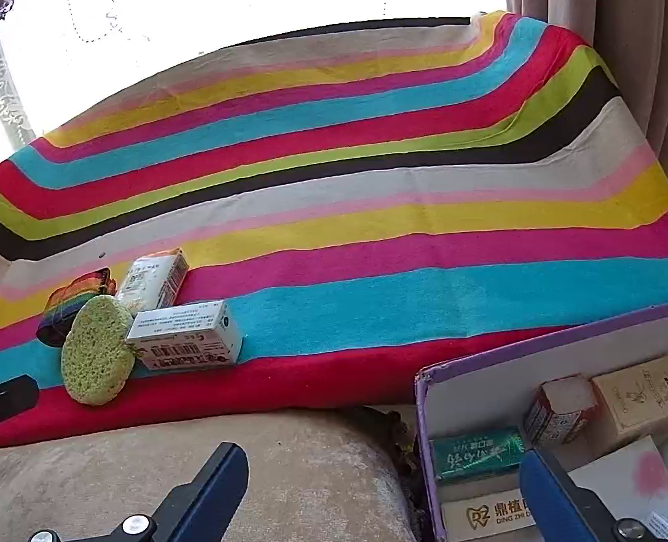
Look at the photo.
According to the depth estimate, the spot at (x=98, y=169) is 53.8 cm from the camera.
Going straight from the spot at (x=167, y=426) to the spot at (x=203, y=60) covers 62.4 cm.
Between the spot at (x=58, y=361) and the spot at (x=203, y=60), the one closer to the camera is the spot at (x=58, y=361).
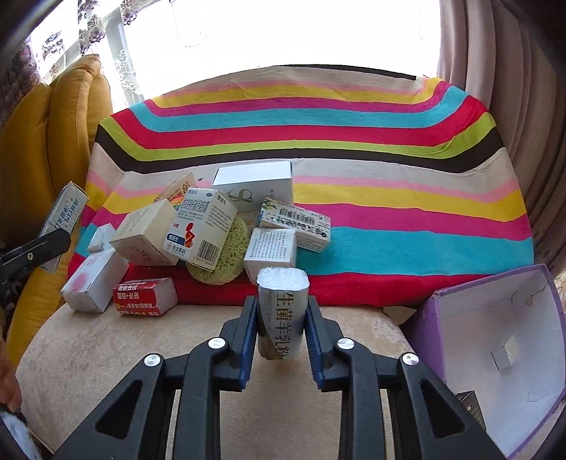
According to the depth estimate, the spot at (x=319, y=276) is 20.9 cm from the camera.
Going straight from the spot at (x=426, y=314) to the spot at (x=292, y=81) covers 60.3 cm.
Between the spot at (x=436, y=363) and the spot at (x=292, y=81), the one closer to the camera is the spot at (x=436, y=363).
